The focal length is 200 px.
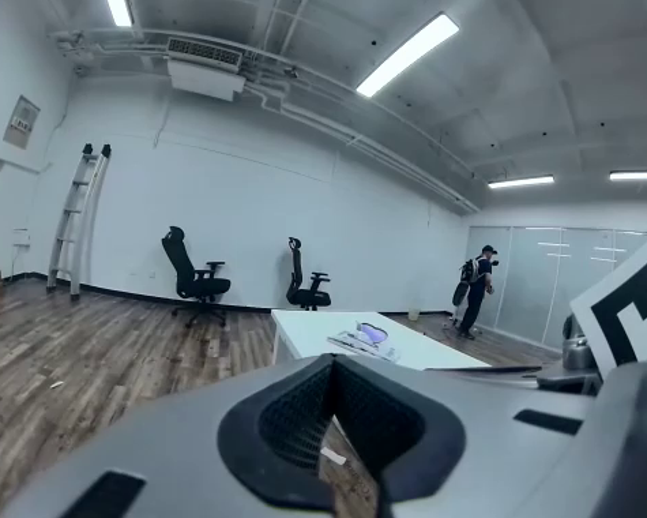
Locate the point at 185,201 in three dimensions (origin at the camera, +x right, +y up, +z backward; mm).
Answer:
(-1706, 716, -2242)

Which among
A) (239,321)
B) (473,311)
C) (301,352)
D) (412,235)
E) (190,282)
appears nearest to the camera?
(301,352)

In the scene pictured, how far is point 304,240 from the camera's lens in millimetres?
2950

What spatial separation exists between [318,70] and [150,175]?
2.63 meters

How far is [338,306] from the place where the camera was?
330.2cm

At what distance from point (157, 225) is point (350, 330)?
2622mm

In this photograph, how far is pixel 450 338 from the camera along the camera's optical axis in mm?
2836

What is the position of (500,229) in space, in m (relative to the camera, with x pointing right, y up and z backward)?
(3.902, 0.651, -3.655)

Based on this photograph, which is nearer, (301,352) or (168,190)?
(301,352)

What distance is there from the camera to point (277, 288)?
2839 millimetres

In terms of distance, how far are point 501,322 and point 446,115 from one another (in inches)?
162.64

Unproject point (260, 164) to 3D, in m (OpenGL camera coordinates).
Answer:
(-0.853, 1.283, -2.588)

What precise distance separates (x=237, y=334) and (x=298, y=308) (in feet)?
3.56

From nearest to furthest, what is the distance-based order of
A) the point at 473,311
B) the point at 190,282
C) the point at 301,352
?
the point at 301,352
the point at 190,282
the point at 473,311

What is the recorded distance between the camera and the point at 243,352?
5.552 feet

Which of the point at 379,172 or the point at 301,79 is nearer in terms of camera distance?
the point at 301,79

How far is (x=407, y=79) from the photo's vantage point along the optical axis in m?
2.26

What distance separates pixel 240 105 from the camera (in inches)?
92.66

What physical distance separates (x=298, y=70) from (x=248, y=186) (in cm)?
161.3

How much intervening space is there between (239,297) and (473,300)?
12.033 feet

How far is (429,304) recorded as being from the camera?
4339 millimetres

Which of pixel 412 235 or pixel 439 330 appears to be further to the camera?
pixel 412 235

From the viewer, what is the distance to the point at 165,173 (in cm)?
209.2
